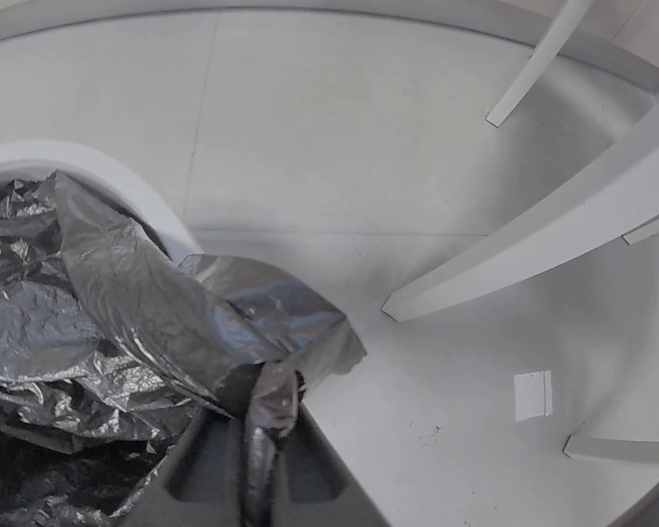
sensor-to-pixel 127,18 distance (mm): 426
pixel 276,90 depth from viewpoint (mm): 432
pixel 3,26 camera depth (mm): 325
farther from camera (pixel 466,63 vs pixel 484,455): pixel 466,63
